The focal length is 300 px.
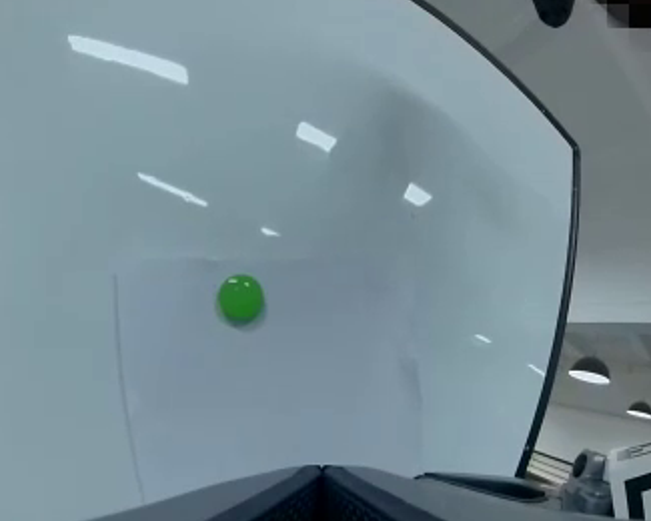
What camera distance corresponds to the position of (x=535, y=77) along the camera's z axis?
1917 millimetres

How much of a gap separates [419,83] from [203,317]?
31.2 cm

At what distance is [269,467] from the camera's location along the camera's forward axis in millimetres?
183

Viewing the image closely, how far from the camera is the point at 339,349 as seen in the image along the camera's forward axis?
0.220 m

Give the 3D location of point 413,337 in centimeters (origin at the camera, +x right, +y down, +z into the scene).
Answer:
(7.5, 6.4, 24.4)

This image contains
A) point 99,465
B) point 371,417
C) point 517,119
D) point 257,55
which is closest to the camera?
point 99,465

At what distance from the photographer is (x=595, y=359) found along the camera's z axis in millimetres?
2876

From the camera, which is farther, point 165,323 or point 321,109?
point 321,109

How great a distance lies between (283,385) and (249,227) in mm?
116

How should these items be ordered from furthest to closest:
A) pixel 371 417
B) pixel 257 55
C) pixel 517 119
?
pixel 517 119
pixel 257 55
pixel 371 417

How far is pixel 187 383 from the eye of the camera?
7.08 inches

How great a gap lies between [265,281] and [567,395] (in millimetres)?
6206

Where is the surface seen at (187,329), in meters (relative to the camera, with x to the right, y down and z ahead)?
(-0.093, 0.044, 0.188)

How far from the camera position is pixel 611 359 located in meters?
3.474

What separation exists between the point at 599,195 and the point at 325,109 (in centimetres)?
310.5

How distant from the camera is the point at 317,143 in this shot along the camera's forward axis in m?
0.247

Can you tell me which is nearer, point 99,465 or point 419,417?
point 99,465

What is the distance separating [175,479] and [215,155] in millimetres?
234

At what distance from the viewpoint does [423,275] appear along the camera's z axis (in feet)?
0.849

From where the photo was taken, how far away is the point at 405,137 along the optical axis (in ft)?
0.920

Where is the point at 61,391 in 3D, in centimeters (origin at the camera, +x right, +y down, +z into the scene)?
(-17.7, 7.9, 15.0)

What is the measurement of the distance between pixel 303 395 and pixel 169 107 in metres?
0.240

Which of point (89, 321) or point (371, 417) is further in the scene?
point (371, 417)
